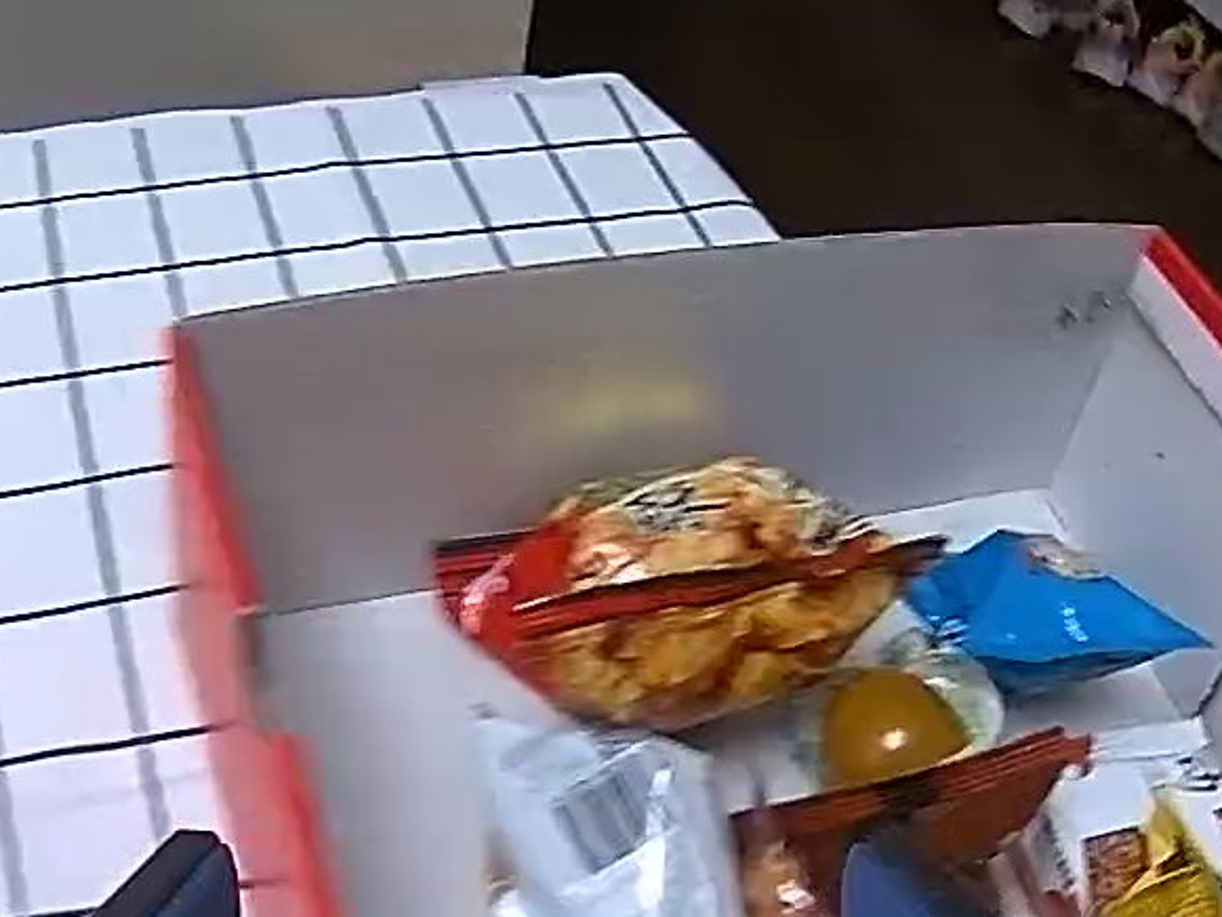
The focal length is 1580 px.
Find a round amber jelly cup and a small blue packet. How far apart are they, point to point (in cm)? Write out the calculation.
Round amber jelly cup: at (888, 728), depth ≈ 38.5 cm
Small blue packet: at (1067, 606), depth ≈ 39.8 cm
Difference in the image plane ≈ 5.9 cm
Depth difference = 39.8 − 38.5 = 1.3 cm
Distance = √(difference in the image plane² + depth difference²) = √(5.9² + 1.3²) = 6.0 cm
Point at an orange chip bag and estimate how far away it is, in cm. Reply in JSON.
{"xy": [688, 592], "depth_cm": 35.7}
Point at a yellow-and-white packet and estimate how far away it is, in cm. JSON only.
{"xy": [1183, 854], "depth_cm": 33.6}
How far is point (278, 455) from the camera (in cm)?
38.1
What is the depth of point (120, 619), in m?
0.416
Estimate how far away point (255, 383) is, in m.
0.362
